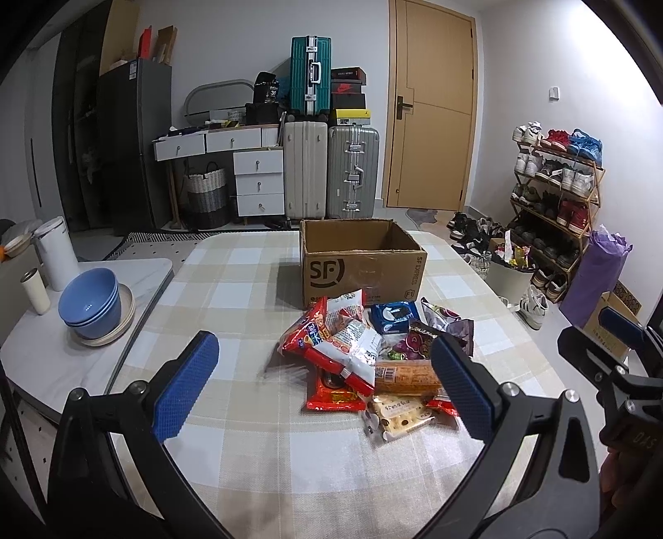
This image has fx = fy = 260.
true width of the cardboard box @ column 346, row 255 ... 9.8 inches
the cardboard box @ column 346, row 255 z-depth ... 18.5 inches
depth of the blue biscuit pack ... 17.9 inches
